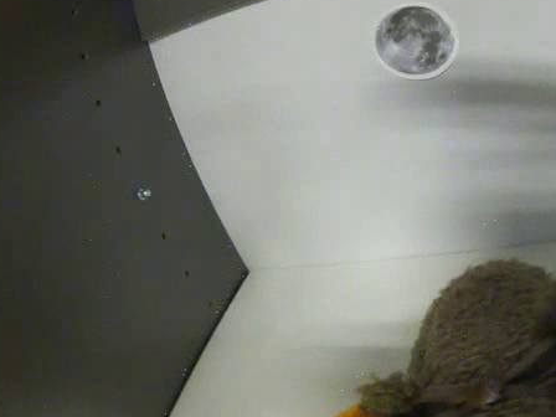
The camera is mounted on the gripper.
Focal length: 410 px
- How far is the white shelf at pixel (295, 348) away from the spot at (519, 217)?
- 157 mm.
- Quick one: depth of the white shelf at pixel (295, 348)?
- 212 mm.
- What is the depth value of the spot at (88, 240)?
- 181 mm.
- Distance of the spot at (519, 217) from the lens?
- 199 mm.
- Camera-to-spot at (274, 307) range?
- 251 mm.
